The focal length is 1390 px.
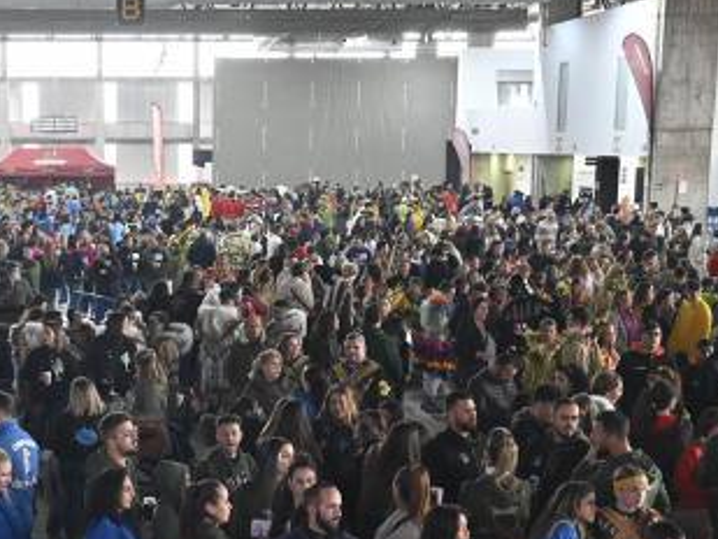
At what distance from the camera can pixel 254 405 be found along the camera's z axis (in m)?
8.99

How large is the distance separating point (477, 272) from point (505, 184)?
28156 mm

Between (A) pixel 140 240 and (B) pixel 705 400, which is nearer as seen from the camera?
(B) pixel 705 400

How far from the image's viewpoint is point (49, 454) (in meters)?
9.42

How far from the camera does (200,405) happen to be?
11.3m

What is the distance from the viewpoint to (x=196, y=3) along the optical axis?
123ft

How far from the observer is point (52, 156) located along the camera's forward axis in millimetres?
41619

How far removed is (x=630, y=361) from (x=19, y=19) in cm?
3043

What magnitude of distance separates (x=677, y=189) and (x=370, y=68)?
18952mm

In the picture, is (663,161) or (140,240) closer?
(140,240)

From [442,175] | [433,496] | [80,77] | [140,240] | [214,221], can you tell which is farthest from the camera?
[80,77]

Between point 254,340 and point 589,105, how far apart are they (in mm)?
23369

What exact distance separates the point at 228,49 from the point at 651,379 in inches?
2147

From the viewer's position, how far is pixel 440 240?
19.4m

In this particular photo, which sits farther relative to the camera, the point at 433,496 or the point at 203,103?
the point at 203,103

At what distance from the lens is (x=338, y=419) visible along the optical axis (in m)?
8.03

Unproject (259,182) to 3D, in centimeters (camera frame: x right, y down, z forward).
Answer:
(-331, -287, 4604)

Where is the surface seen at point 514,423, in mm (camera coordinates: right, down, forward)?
(892, 904, 8259)

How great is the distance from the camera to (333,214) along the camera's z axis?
28.1 m

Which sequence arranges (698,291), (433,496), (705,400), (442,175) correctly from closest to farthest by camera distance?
(433,496) → (705,400) → (698,291) → (442,175)

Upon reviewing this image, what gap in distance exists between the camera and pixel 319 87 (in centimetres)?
4542

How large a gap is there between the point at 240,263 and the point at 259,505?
1155 centimetres

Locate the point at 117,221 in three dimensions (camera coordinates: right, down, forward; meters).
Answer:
(-4.81, -0.97, 27.45)
